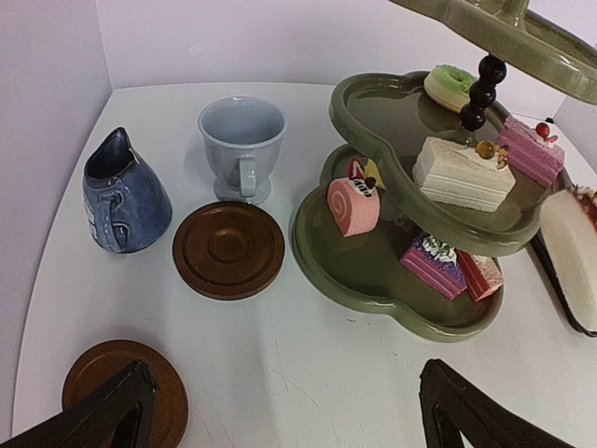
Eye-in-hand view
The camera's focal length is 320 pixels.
Someone facing the camera is told to glance toward the dark-blue cup. With 12 o'clock straight ahead, should they glance nearer 3 o'clock or 9 o'clock?
1) 3 o'clock
2) 9 o'clock
1
On which side should I place a label so it stays clear of the dark-blue cup, left or right?
1) right
2) left
1
From the camera's perspective, if the gripper moves sideways to knock the pink roll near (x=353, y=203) aside, is the gripper side farthest from the pink roll its left or right?
1) right
2) left
2
